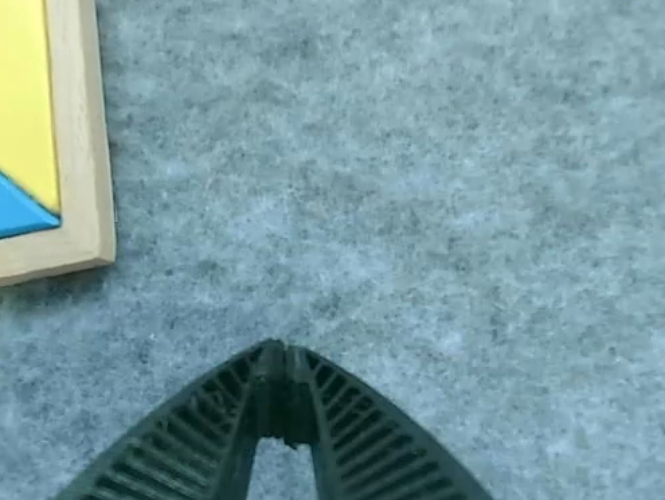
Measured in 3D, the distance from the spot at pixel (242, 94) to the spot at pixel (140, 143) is 2.9 cm.
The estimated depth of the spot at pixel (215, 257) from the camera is 14.8 cm.
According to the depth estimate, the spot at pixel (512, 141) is 14.4 cm from the camera.
